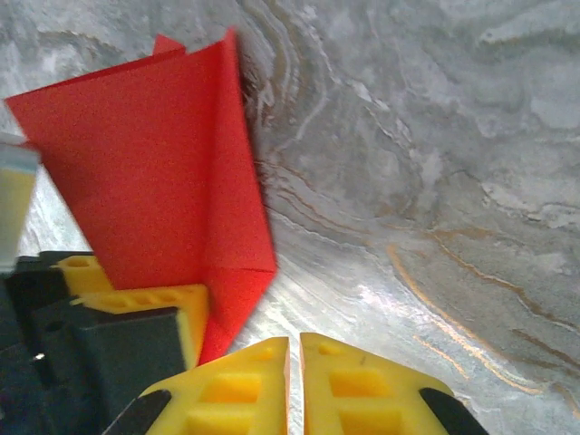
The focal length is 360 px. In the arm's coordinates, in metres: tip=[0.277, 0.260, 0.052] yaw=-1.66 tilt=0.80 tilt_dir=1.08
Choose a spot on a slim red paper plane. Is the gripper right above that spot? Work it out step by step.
Slim red paper plane: at (141, 142)
Going straight down, the gripper lands at: (369, 308)
Error right in the picture ≈ -0.079 m
Error up in the picture ≈ 0.058 m
Picture right, in the arm's axes = (cos(yaw), sin(yaw)) = (cos(-1.66), sin(-1.66)) = (-0.089, -0.996)
Picture up, in the arm's axes = (-sin(yaw), cos(yaw)) = (0.996, -0.089)
Move = error right × picture right + error up × picture up = -0.079 × (-0.089, -0.996) + 0.058 × (0.996, -0.089) = (0.065, 0.074) m
Goal = tip + move = (0.277, 0.260) + (0.065, 0.074) = (0.342, 0.334) m
Length of the move = √(0.065² + 0.074²) = 0.098 m
Lined up (within 0.02 m)? 0.098 ≥ 0.02, so no
